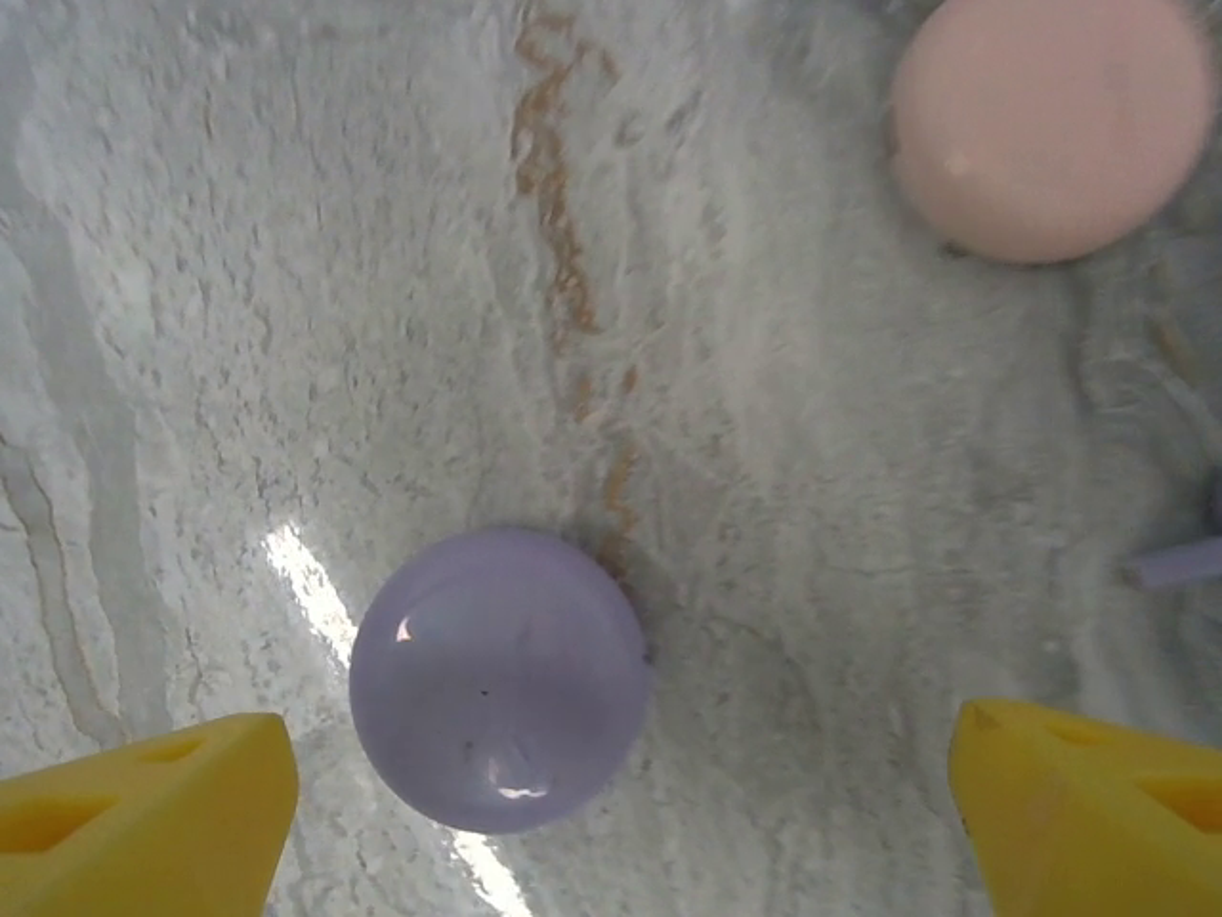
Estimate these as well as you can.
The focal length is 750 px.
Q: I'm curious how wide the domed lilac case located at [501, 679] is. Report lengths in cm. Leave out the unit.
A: 4.9
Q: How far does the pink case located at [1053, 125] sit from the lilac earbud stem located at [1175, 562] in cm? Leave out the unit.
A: 7.6
